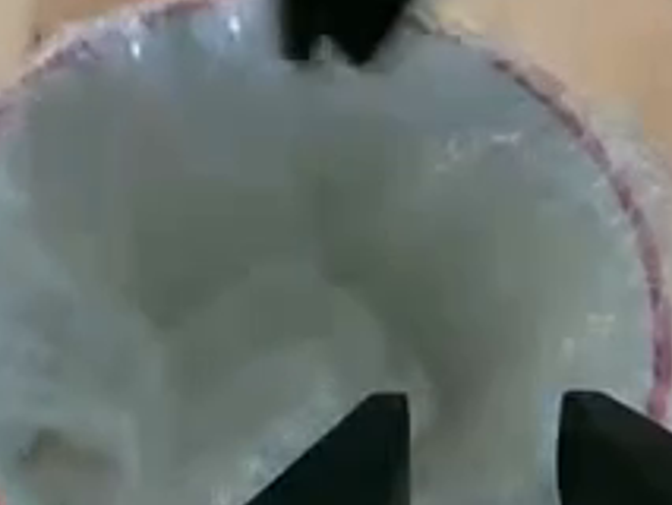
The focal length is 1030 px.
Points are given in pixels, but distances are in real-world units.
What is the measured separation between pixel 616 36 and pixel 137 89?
21.8 centimetres

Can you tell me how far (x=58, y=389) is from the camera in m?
0.119

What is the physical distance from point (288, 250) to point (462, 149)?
2.9 centimetres

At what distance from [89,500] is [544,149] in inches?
2.56

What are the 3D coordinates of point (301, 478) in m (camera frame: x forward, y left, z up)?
(0.083, 0.003, -0.018)

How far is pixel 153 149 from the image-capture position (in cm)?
12.5

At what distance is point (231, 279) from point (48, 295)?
26 millimetres

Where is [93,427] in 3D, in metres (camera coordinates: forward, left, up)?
(0.122, 0.028, -0.021)

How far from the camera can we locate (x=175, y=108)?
0.123 m

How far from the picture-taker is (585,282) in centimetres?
11.7

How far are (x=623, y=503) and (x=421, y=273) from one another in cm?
5.6

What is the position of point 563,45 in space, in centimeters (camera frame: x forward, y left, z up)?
(29.9, -6.7, 6.1)

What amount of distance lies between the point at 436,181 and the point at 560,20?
0.195 meters

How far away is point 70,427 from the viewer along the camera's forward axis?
0.388 ft

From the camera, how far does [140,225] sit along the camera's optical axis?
0.128 meters

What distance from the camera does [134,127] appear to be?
0.402ft

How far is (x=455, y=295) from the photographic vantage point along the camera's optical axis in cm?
13.3

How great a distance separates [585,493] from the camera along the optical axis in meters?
0.093
